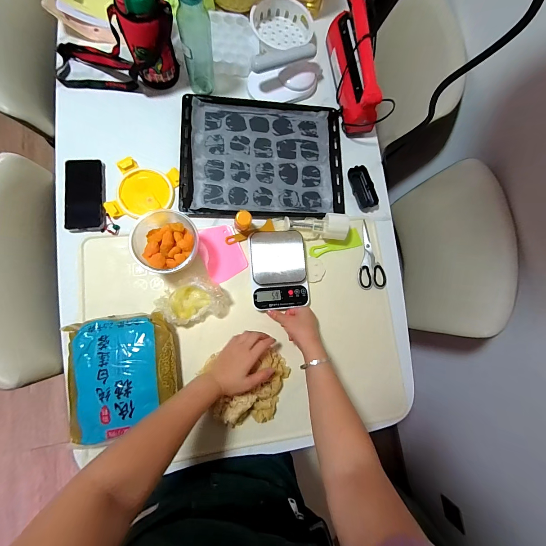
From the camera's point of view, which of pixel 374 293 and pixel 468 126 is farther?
pixel 468 126

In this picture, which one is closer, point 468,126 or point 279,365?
point 279,365

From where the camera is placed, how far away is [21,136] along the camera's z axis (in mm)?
1264

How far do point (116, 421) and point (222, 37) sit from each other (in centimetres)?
89.1

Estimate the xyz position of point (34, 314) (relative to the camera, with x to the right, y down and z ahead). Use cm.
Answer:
(-50.4, 8.7, 56.3)

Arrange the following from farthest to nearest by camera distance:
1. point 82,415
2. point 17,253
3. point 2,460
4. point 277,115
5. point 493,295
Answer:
point 2,460
point 277,115
point 493,295
point 17,253
point 82,415

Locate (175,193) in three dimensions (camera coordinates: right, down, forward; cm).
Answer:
(-22.5, -18.4, 61.7)

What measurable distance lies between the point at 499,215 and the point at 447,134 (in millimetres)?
325

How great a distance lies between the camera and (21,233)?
1.802 feet

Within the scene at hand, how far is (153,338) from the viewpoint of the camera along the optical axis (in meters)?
0.526

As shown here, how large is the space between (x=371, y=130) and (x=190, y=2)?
474 mm

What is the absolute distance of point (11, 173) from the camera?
524mm

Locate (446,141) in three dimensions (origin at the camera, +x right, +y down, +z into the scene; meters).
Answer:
(0.533, -0.404, 0.820)

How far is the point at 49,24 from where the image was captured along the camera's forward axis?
0.611 meters

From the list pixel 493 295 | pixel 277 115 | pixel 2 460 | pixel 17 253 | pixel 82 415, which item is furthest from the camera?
pixel 2 460

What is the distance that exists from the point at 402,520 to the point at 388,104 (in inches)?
31.03

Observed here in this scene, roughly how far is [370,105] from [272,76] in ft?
0.853

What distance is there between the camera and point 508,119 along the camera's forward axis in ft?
2.259

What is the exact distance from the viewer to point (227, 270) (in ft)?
2.012

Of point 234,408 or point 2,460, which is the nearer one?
point 234,408

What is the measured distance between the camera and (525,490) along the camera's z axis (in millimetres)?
729

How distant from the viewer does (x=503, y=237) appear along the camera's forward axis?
63.3cm

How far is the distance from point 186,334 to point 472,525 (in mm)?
1180
